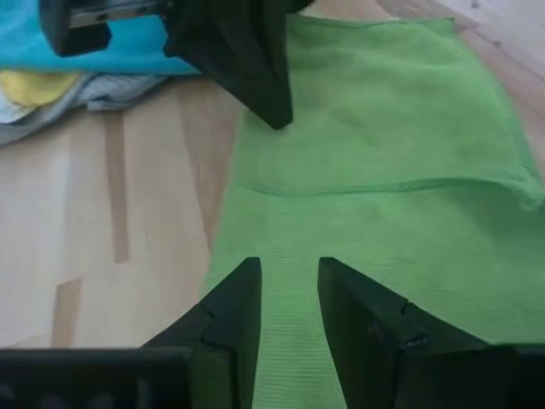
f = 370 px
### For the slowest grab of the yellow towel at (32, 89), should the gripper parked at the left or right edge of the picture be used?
right

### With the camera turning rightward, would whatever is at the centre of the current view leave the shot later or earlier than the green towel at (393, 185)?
earlier

